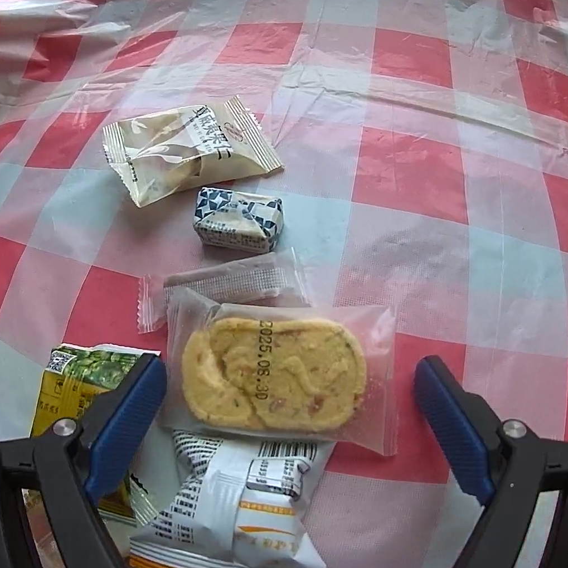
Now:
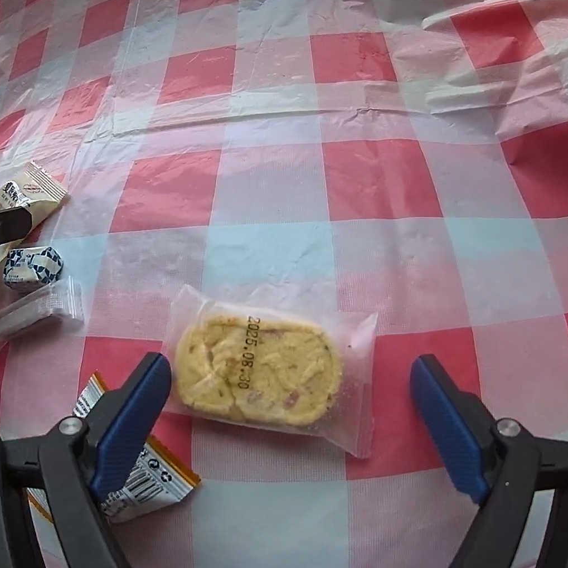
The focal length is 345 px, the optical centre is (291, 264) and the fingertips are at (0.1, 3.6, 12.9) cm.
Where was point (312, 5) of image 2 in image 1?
[514, 27]
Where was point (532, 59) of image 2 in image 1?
out of view
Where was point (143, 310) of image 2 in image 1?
[407, 303]
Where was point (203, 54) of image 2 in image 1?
[415, 38]
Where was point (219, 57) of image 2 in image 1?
[433, 47]
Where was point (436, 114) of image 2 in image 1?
out of view
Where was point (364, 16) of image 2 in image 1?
[558, 55]
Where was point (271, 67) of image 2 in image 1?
[486, 77]
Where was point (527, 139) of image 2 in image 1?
out of view
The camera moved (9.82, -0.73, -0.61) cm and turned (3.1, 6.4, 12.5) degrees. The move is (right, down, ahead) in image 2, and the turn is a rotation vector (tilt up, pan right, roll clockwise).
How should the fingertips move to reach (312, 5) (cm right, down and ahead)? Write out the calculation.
In image 1: (514, 27)
Lens distortion: too large to triangulate
Depth by eye ≈ 22.0 cm
Right of the camera ≈ 1.7 cm
Down from the camera ≈ -20.8 cm
Offset = (right, down, depth) - fingertips = (1.7, -20.8, 22.0) - (0.1, 3.6, 12.9) = (1.6, -24.4, 9.1) cm
Between the fingers? no
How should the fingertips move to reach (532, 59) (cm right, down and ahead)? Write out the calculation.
In image 1: out of view, so can't triangulate
Depth by eye ≈ 15.1 cm
Right of the camera ≈ 15.6 cm
Down from the camera ≈ -13.2 cm
Offset = (right, down, depth) - fingertips = (15.6, -13.2, 15.1) - (0.1, 3.6, 12.9) = (15.5, -16.8, 2.2) cm
Between the fingers? no
